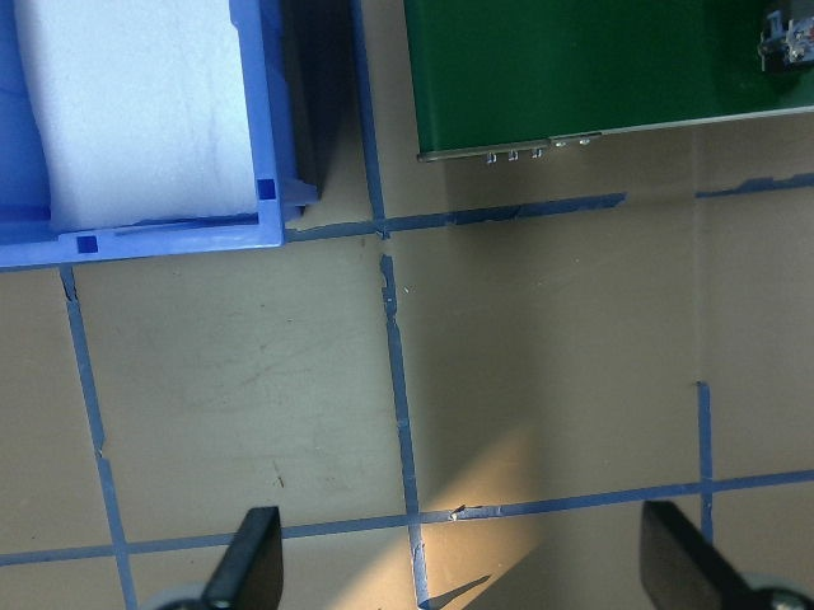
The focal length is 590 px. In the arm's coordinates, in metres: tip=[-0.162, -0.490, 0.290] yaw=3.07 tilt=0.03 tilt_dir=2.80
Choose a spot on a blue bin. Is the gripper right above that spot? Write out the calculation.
Blue bin: at (29, 244)
Where the gripper would land: (420, 335)
Gap right in the image: about -0.204 m
Gap up in the image: about 0.077 m
Image right, in the arm's axes = (cos(yaw), sin(yaw)) = (cos(3.07), sin(3.07)) = (-0.997, 0.072)
Image up, in the arm's axes = (-sin(yaw), cos(yaw)) = (-0.072, -0.997)
Move = gap right * image right + gap up * image up = -0.204 * (-0.997, 0.072) + 0.077 * (-0.072, -0.997) = (0.198, -0.091) m
Target = tip + move = (-0.162, -0.490) + (0.198, -0.091) = (0.036, -0.581) m
Distance to move = sqrt(0.198^2 + (-0.091)^2) = 0.218 m
Lined up (within 0.02 m)? 0.218 >= 0.02, so no
